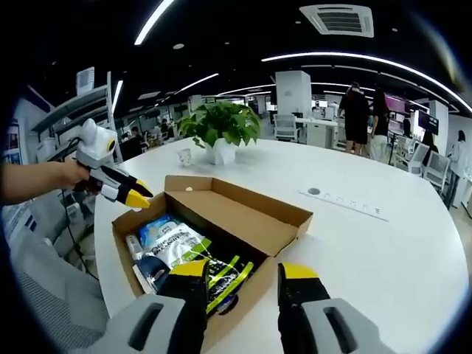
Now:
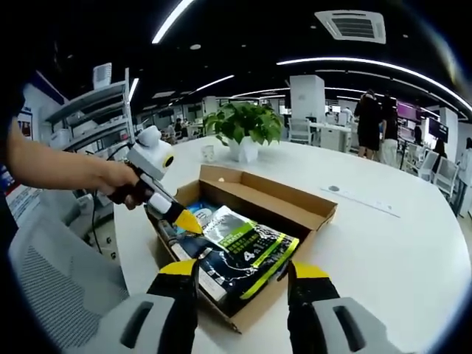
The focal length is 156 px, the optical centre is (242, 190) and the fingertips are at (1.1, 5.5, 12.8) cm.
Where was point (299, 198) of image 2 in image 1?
[272, 207]
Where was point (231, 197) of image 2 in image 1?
[191, 212]
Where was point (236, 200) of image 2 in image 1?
[195, 215]
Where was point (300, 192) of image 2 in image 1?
[273, 201]
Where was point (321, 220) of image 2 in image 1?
[294, 233]
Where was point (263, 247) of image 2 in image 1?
[214, 271]
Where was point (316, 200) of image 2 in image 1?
[290, 210]
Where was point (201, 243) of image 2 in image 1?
[156, 264]
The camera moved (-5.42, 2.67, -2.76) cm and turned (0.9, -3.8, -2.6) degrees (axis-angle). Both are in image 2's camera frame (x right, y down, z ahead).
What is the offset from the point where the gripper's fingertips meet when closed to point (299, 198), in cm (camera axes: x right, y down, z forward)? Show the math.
Same point in image 1: (272, 207)
Lens distortion: too large to triangulate
Depth by eye ≈ 36.0 cm
Right of the camera ≈ 13.6 cm
Down from the camera ≈ 2.1 cm
From the fingertips = (right, down, depth) - fingertips = (13.6, 2.1, 36.0) - (1.1, 5.5, 12.8) = (12.5, -3.4, 23.2) cm
Would the fingertips close on that exact spot? no
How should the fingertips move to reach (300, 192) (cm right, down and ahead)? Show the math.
Same point in image 1: (273, 201)
Lens distortion: too large to triangulate
Depth by eye ≈ 35.8 cm
Right of the camera ≈ 13.9 cm
Down from the camera ≈ 0.7 cm
From the fingertips = (right, down, depth) - fingertips = (13.9, 0.7, 35.8) - (1.1, 5.5, 12.8) = (12.8, -4.8, 23.0) cm
Would the fingertips close on that exact spot? no
